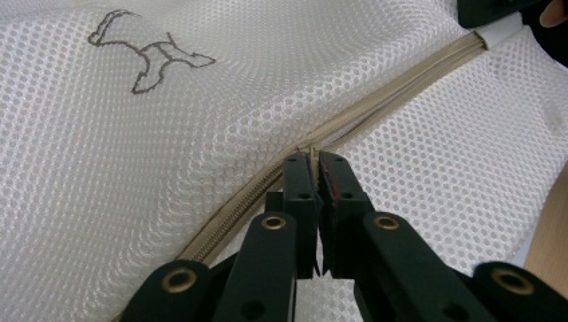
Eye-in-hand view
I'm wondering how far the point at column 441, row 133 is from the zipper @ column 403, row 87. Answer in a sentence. A straight line from the zipper @ column 403, row 87 to the point at column 441, row 133 would be 1.3 in long.
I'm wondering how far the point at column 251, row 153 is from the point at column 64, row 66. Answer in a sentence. A straight line from the point at column 64, row 66 to the point at column 251, row 153 would be 5.1 in long.
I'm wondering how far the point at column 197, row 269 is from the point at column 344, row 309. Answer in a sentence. A straight line from the point at column 344, row 309 to the point at column 197, row 269 would be 2.4 in long.
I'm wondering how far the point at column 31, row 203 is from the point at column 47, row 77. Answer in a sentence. A straight line from the point at column 47, row 77 to the point at column 31, row 203 would be 2.8 in long.
